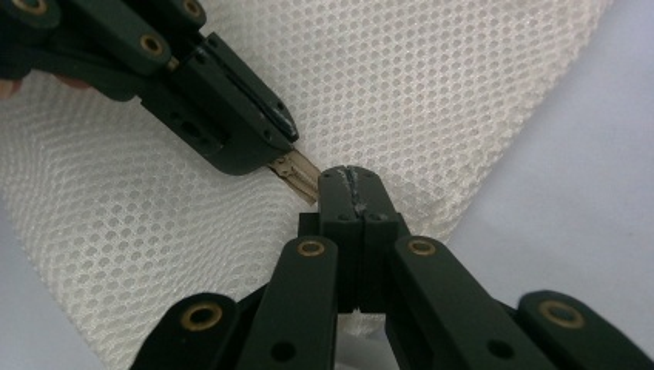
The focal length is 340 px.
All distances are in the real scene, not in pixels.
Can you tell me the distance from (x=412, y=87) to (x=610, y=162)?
2.69 inches

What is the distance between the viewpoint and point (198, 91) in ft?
0.334

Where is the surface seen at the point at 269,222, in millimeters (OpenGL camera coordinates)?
(-20, -13, -115)

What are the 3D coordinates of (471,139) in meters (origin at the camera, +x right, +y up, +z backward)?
(0.051, 0.016, -0.117)

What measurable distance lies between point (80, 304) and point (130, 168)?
0.049m

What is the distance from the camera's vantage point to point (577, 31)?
0.388 ft

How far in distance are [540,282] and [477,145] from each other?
47 millimetres

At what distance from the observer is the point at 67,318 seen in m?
0.120

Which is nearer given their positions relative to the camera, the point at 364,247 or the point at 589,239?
the point at 364,247

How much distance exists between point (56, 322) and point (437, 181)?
142 mm

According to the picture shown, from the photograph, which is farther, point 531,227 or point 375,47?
point 375,47

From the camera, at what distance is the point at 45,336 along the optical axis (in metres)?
0.118

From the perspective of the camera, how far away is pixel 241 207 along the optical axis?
4.98 inches

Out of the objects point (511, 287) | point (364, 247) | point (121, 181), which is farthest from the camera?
point (121, 181)

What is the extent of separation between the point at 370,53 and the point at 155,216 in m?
0.105

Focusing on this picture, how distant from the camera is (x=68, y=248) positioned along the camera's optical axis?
11.8 centimetres

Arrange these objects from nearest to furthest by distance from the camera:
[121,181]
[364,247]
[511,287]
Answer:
1. [364,247]
2. [511,287]
3. [121,181]

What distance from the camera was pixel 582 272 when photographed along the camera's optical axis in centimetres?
9.6

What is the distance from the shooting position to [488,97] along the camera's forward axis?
12.0 cm

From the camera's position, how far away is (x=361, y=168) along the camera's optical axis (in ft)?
0.339

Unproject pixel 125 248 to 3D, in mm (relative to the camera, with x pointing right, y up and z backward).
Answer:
(-71, -23, -118)

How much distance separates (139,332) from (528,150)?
0.446 feet

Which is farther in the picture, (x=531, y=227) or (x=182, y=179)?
(x=182, y=179)
